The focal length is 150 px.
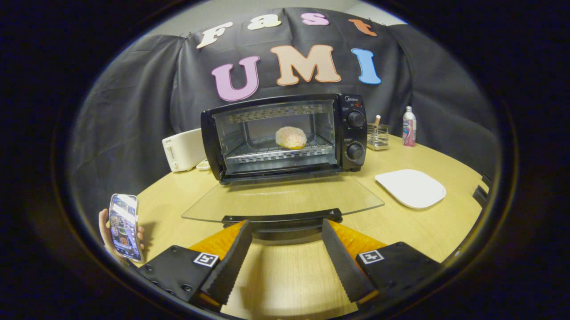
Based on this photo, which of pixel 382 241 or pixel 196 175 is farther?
pixel 196 175

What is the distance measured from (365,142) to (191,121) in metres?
0.917

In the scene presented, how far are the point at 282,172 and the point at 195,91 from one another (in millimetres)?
838

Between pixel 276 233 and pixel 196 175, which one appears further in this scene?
pixel 196 175

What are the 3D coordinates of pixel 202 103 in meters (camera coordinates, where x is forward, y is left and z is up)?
(0.679, 0.504, 0.423)

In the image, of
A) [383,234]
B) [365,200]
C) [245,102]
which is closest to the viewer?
[383,234]

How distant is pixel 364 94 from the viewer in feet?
2.086

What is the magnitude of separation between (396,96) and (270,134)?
0.837 meters

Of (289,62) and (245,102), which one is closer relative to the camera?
(245,102)

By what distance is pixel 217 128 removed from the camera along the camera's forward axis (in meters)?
0.276

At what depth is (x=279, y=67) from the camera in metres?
0.590

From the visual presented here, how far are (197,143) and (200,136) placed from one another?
43 millimetres

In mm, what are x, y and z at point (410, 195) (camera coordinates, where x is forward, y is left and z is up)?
(188, -221, -61)

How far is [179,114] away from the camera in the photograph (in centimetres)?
68.5

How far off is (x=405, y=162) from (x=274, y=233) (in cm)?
43.3

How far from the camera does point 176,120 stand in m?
0.696

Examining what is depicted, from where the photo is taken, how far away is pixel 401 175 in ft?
0.831

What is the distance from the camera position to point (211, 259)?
0.060 m

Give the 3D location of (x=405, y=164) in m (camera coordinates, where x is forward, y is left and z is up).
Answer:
(0.325, -0.345, 0.005)

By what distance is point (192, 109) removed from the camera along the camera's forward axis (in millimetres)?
684

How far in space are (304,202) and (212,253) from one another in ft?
0.616

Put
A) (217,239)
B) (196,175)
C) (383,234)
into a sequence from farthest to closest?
(196,175) > (383,234) > (217,239)

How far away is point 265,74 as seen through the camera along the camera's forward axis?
60.8 centimetres
